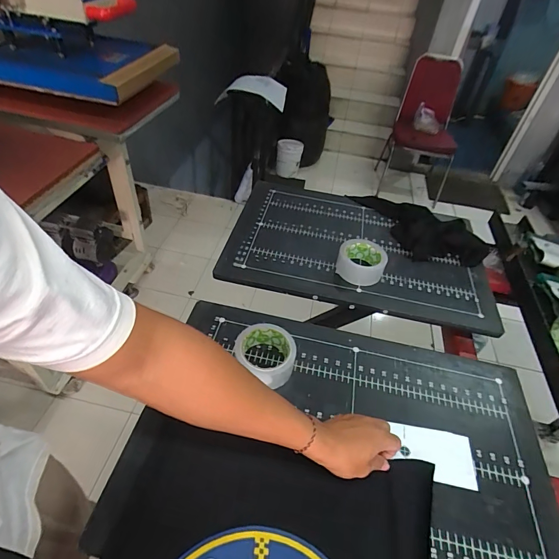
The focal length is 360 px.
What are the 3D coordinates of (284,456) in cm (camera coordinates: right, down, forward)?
(0.7, 24.6, 49.5)

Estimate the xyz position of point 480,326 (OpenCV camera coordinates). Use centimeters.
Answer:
(38.7, 9.0, 68.4)

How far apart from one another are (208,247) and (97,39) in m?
1.043

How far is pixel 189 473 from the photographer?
1.571 ft

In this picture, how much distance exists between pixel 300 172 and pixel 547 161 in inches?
55.32

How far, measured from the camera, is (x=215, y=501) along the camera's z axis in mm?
469

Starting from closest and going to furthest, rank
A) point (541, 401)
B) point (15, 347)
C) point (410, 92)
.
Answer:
point (15, 347)
point (541, 401)
point (410, 92)

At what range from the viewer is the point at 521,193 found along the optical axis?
207.5 cm

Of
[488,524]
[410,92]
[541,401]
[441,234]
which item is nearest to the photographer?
[488,524]

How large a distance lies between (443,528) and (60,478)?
1.870ft

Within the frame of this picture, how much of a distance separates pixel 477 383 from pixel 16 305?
64.1cm

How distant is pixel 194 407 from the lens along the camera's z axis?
0.351 meters

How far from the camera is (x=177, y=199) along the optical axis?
7.325 ft

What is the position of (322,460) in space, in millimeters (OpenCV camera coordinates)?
(51, 215, 422)

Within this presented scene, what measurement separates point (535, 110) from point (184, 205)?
194.8 centimetres

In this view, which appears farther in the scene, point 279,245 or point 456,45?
point 456,45

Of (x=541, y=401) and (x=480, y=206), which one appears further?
(x=480, y=206)

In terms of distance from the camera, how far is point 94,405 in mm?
1315

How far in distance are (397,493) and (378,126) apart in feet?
8.045

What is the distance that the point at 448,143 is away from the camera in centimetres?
175.5

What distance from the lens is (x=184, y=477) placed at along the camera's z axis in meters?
0.477

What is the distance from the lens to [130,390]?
1.093 feet
